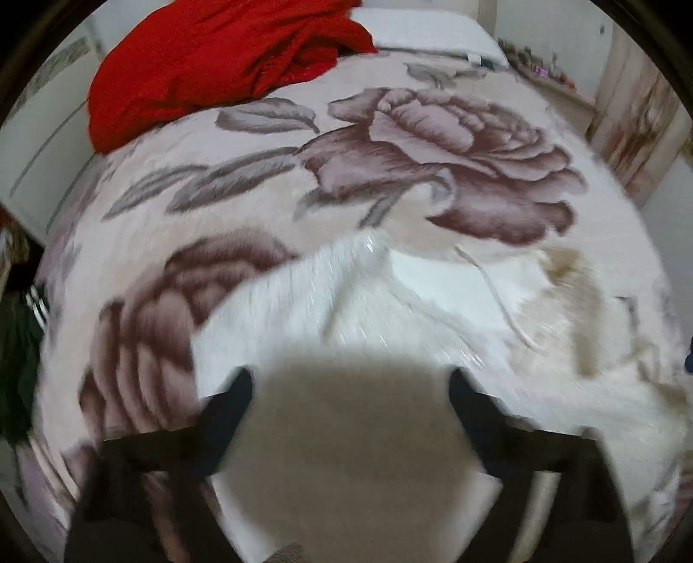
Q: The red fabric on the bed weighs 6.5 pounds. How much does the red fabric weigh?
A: The red fabric weighs 6.5 pounds.
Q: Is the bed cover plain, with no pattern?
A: No, it has a large floral pattern.
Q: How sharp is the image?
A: Somewhat soft and blurry.
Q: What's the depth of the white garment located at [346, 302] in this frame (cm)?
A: 21.5 cm
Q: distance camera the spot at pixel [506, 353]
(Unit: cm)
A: 18.2 cm
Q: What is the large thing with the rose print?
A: It is a floral blanket spread over a bed.
